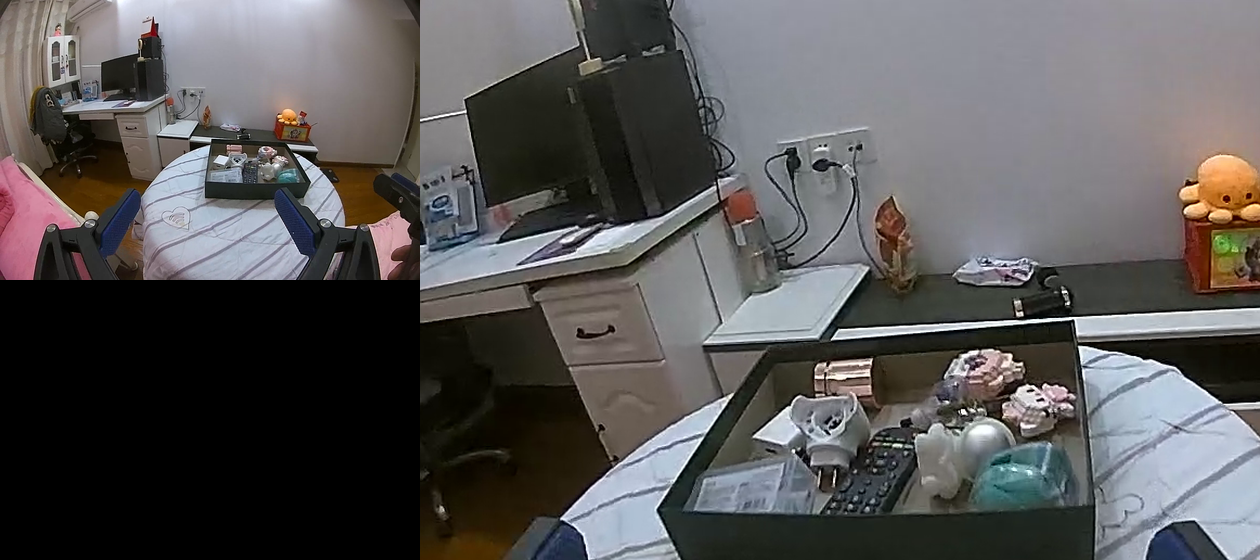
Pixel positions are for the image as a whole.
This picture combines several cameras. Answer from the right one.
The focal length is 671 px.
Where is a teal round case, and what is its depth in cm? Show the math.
Pixel: (1021, 474)
Edge pixels: (976, 479), (1071, 473)
Apparent size = sqrt((1071 - 976)^2 + (479 - 473)^2) = 95 px
Physical size: about 6.0 cm
Depth = focal length * physical size / apparent size = 671 * 6.0 / 95 = 42.4 cm
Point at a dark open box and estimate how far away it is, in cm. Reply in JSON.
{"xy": [886, 550], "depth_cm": 38.9}
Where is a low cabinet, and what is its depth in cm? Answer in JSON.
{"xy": [1200, 301], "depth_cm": 127.4}
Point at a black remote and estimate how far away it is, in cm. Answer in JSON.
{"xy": [870, 469], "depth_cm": 48.3}
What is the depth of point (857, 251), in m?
1.74
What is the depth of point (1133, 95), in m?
1.36
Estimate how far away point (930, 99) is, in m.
1.51
